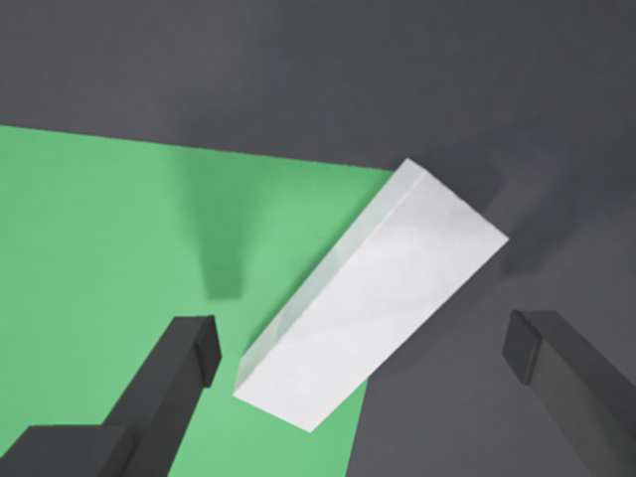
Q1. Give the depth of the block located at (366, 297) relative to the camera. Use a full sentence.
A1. The block located at (366, 297) sits 116 millimeters from the camera.

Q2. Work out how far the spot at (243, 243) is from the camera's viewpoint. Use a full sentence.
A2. Along the camera's viewing axis, the spot at (243, 243) is 129 millimeters out.

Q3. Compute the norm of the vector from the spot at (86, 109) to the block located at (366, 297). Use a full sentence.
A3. In the real scene, the spot at (86, 109) and the block located at (366, 297) are separated by 109 millimeters, point to point.

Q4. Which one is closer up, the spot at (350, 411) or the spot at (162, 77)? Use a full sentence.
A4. Between the spot at (350, 411) and the spot at (162, 77), the one closer to the camera is the spot at (162, 77).

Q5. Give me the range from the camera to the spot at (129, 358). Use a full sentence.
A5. The spot at (129, 358) lies at roughly 148 millimeters from the camera.

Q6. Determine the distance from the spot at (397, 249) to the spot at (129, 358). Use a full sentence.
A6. Going straight from the spot at (397, 249) to the spot at (129, 358) covers 124 millimeters.

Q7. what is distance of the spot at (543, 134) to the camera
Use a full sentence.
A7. The distance between the lens and the spot at (543, 134) is 117 millimeters.

